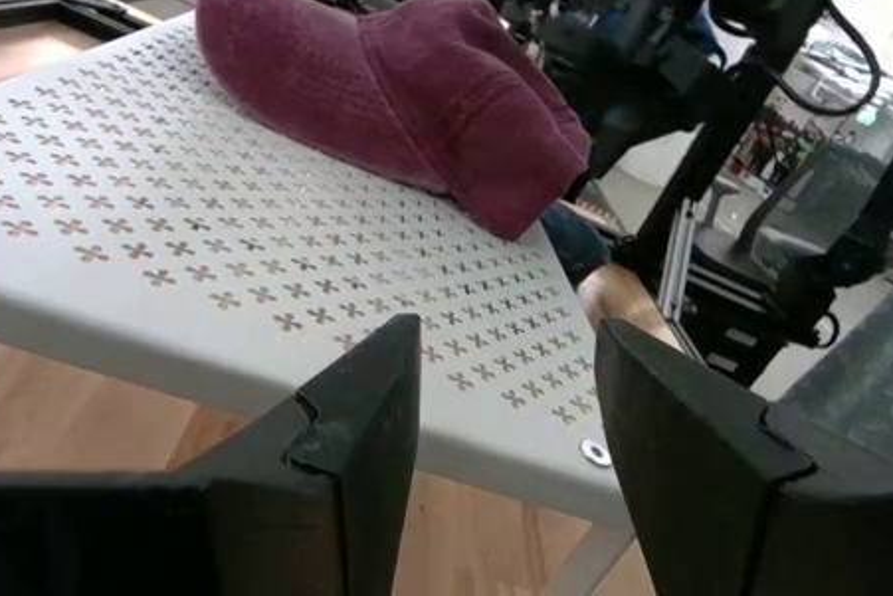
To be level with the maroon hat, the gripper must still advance 20.1 centimetres.
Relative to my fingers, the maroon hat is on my left.
